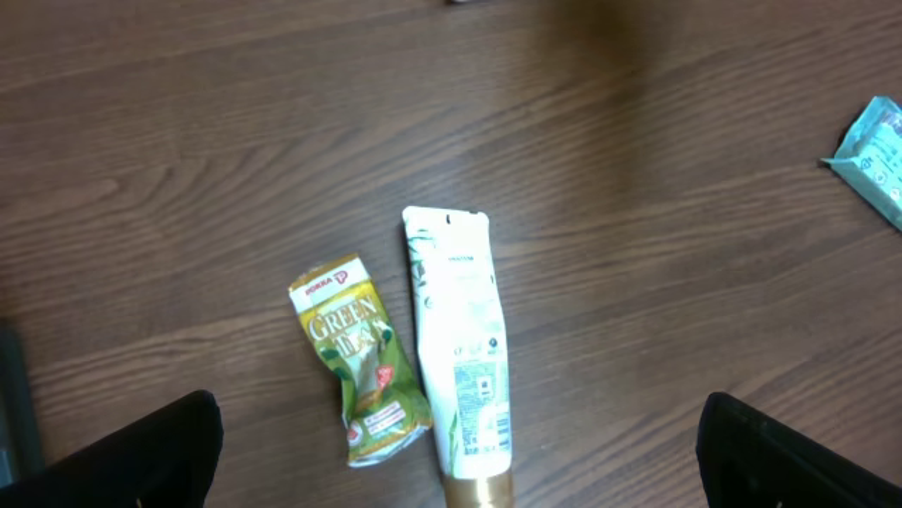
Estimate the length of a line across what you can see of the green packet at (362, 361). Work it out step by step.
Real size ≈ 12.7 cm
Opposite edges: (328, 264), (395, 452)
Size in pixels = √((395 - 328)² + (452 - 264)²) = 200 px
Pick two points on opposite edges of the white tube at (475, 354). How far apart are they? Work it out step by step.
Real size ≈ 5.9 cm
Opposite edges: (420, 360), (506, 351)
Size in pixels = √((506 - 420)² + (360 - 351)²) = 86 px
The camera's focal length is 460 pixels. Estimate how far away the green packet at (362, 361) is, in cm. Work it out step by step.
Distance = focal length · real size / size in pixels = 460 · 12.7 / 200 = 29.2 cm
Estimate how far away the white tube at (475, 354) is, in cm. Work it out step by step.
Distance = focal length · real size / size in pixels = 460 · 5.9 / 86 = 31.6 cm
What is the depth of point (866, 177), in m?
0.397
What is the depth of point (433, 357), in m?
0.314
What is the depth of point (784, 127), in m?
0.416
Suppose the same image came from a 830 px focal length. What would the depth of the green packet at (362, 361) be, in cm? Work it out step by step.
Distance = focal length · real size / size in pixels = 830 · 12.7 / 200 = 52.7 cm
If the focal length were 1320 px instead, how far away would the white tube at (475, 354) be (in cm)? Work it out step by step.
Distance = focal length · real size / size in pixels = 1320 · 5.9 / 86 = 90.6 cm
